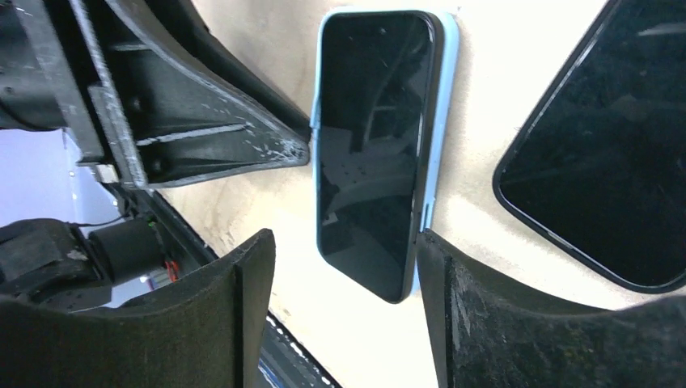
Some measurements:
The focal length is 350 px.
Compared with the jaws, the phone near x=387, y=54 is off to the right.
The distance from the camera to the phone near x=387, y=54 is 16 centimeters.
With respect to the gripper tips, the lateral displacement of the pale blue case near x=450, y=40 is 4 centimeters right.
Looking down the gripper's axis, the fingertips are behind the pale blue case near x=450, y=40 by 6 centimeters.
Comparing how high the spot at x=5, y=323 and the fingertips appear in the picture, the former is lower.
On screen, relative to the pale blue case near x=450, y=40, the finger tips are lower.
